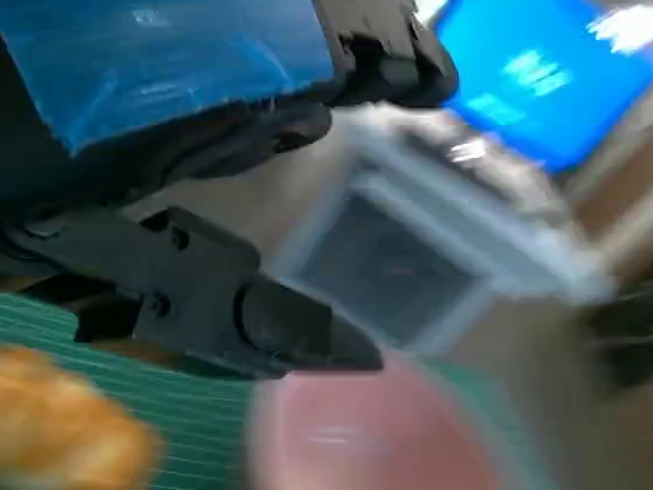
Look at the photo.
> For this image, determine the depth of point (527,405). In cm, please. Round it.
198 cm
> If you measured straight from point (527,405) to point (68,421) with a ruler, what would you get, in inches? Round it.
82 in
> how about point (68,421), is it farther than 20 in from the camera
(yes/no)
no
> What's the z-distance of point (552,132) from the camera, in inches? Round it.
48 in
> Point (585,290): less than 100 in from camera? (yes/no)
yes
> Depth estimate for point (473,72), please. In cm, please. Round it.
109 cm
